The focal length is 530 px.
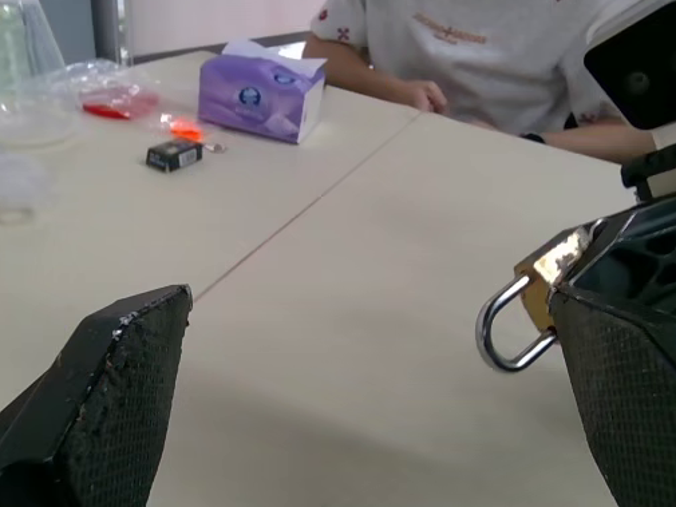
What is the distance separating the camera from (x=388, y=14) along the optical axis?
3.022 ft

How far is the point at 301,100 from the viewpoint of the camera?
535 mm

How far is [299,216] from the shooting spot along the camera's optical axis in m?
0.44

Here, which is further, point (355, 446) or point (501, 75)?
point (501, 75)

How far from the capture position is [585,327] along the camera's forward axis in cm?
9.0

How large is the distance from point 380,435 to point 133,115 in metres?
0.45

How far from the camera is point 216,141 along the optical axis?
0.54 m

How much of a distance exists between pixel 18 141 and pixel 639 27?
485mm

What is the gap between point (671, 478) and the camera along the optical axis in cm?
6.7

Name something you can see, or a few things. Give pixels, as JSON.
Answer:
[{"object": "brass padlock", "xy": [552, 274]}]

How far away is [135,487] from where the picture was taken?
7.3 cm

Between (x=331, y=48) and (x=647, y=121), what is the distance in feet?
2.85

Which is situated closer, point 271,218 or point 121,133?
point 271,218

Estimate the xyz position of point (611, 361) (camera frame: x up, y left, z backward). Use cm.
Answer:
(-1.7, -4.2, -8.2)

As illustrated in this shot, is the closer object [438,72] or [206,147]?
[206,147]

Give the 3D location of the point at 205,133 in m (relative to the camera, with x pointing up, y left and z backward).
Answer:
(0.127, 0.139, -0.553)

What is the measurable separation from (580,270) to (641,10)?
0.292 feet

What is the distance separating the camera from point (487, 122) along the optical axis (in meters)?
0.92
